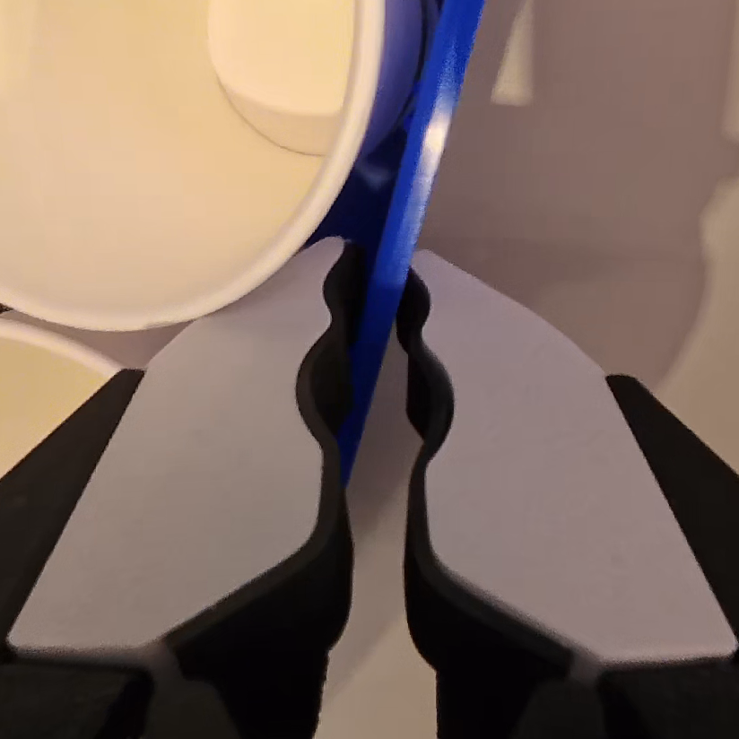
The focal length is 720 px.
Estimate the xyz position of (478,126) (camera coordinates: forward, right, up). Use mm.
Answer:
(191, 30, 68)

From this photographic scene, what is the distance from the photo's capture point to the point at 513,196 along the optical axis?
197 mm

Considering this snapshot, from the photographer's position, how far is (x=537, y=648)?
0.216 feet

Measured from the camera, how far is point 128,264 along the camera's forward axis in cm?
11.8

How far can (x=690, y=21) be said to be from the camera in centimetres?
16.8

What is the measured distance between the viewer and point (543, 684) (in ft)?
0.220

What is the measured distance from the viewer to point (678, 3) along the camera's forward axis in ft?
0.546

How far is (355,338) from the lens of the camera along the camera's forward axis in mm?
119

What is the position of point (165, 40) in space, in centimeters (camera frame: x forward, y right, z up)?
(16.0, -4.7, 7.7)

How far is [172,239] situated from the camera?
12.6 centimetres

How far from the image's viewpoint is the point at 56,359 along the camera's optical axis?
121 mm

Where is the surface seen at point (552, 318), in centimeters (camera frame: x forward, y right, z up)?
(21.0, 5.4, 1.7)
